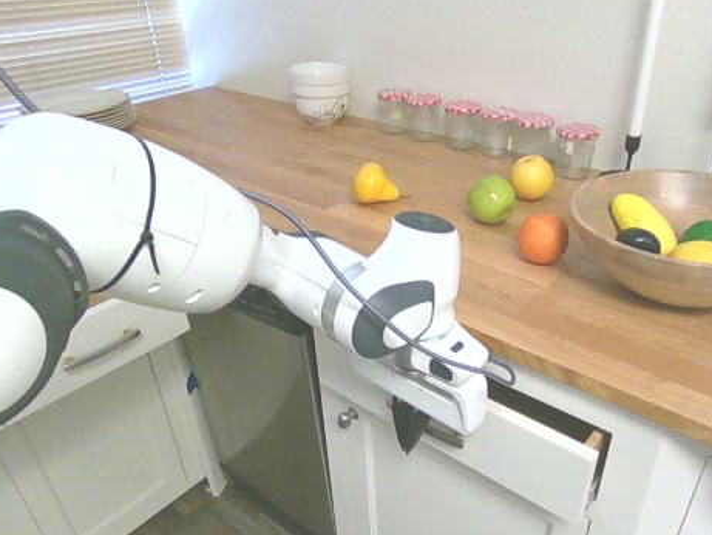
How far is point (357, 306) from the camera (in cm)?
57.7
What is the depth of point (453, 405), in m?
0.710
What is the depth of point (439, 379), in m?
0.693
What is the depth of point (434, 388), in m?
0.723
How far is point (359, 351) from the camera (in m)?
0.599
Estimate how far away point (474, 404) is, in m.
0.689
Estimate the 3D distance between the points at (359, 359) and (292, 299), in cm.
19.4
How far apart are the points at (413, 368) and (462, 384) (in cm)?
6.8
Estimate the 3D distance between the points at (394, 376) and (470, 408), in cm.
12.1
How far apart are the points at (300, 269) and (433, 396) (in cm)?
23.2
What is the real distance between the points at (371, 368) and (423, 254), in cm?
23.4
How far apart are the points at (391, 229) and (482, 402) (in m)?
0.234
